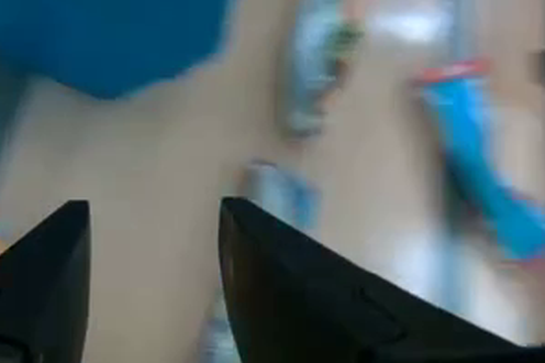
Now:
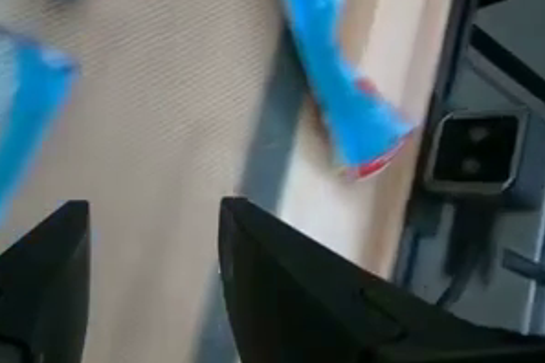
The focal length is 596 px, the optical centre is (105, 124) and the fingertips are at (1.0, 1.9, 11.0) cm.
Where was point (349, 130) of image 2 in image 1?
[514, 231]
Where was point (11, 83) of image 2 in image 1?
[283, 201]
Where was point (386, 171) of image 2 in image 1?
[544, 268]
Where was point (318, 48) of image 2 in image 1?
[476, 165]
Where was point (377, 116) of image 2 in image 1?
[535, 218]
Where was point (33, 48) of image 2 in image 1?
[289, 173]
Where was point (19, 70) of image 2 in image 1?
[288, 191]
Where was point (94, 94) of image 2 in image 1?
[328, 208]
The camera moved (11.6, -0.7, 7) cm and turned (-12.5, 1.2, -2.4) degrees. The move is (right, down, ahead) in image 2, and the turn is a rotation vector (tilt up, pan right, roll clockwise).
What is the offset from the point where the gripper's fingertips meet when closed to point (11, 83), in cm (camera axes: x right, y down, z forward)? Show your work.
Match in image 1: (283, 201)
Lens distortion: small
With the camera's turn undone = (283, 201) rotated by (12.5, -1.2, 2.4) degrees = (268, 77)
Disparity in x = 268 - 11 = 257 px
Pixels from centre = 268 - 105 = 163 px
Depth = (focal length × move right - pixels from centre × move ahead) / disparity = (596 × 11.6 - 163 × 7) / 257 = (6913.6 - 1141) / 257 = 5772.6 / 257 = 22.5 cm
Right of the camera = (x - centre x) × depth / focal length = (11 - 105) × 22.5 / 596 = -3.5 cm
Down from the camera = (y - centre y) × depth / focal length = (83 - 124) × 22.5 / 596 = -1.5 cm
From the fingertips = (right, down, depth) - fingertips = (-3.5, -1.5, 22.5) - (1.0, 1.9, 11.0) = (-4.5, -3.4, 11.5) cm
Is that point where the fingertips would close? no
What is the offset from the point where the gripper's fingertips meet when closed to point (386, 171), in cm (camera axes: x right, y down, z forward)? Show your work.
Match in image 1: (544, 268)
Lens distortion: small
With the camera's turn undone = (544, 268) rotated by (12.5, -1.2, 2.4) degrees = (509, 151)
Disparity in x = 509 - 386 = 123 px
Pixels from centre = 509 - 105 = 404 px
Depth = (focal length × move right - pixels from centre × move ahead) / disparity = (596 × 11.6 - 404 × 7) / 123 = (6913.6 - 2828) / 123 = 4085.6 / 123 = 33.2 cm
Right of the camera = (x - centre x) × depth / focal length = (386 - 105) × 33.2 / 596 = 15.7 cm
Down from the camera = (y - centre y) × depth / focal length = (171 - 124) × 33.2 / 596 = 2.6 cm
From the fingertips = (right, down, depth) - fingertips = (15.7, 2.6, 33.2) - (1.0, 1.9, 11.0) = (14.7, 0.7, 22.2) cm
Is that point where the fingertips would close? no
